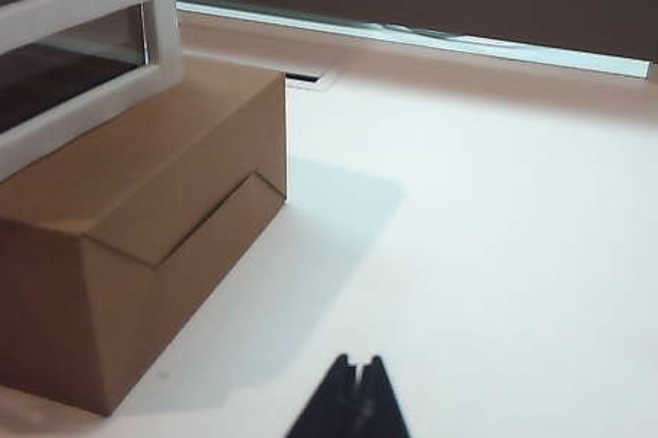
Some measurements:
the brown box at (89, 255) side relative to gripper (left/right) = left
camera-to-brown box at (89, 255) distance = 24.5 cm
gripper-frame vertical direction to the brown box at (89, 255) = down
